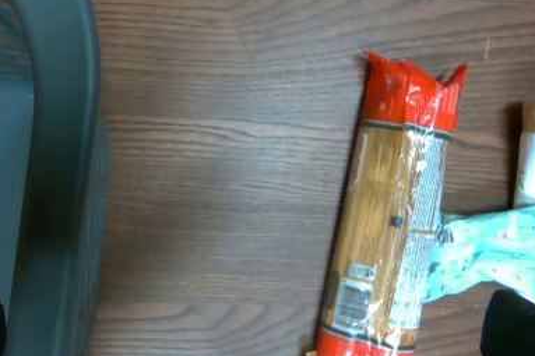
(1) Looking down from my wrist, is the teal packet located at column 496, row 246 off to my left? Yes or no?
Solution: No.
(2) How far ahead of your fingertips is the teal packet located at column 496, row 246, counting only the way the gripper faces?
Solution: 24.4 centimeters.
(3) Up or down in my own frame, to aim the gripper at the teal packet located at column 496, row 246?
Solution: Down.
